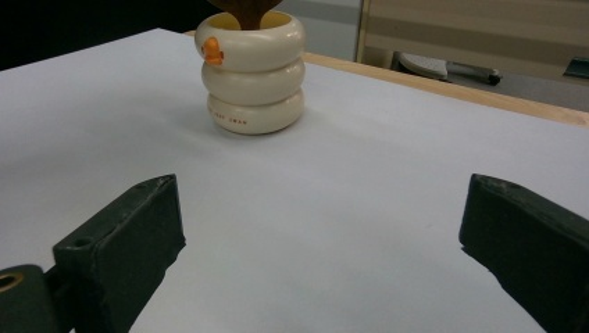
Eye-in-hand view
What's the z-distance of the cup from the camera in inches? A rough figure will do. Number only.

10

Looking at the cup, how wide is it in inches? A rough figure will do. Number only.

4

